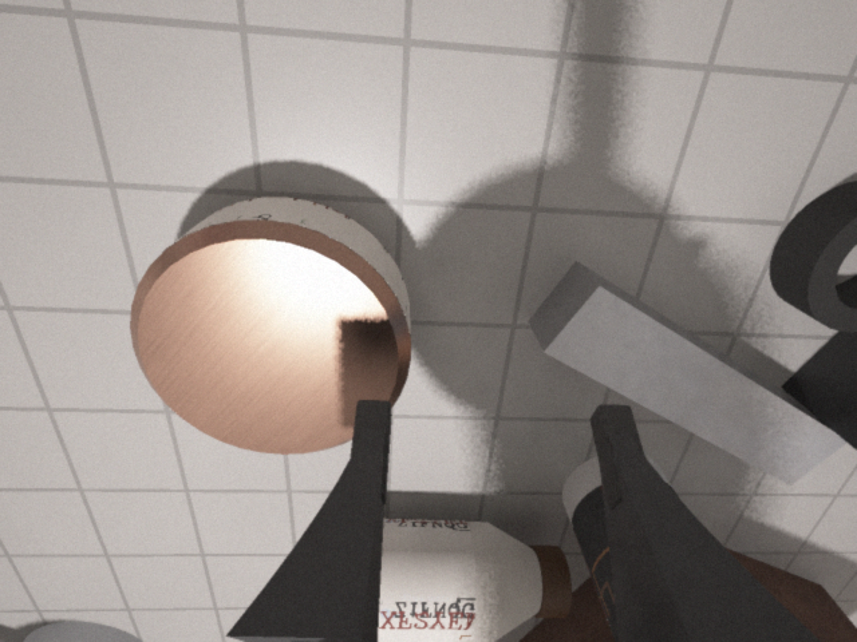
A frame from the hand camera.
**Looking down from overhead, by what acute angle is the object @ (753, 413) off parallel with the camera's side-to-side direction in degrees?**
32

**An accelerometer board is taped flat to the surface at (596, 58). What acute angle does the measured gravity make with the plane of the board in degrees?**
90

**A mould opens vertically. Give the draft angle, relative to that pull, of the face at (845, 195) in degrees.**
0

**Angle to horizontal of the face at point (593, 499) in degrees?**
90

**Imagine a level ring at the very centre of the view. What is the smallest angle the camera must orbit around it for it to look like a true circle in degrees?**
29

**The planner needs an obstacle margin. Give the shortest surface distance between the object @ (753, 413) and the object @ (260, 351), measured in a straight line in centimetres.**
4.6

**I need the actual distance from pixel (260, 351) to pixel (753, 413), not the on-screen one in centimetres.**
18.2

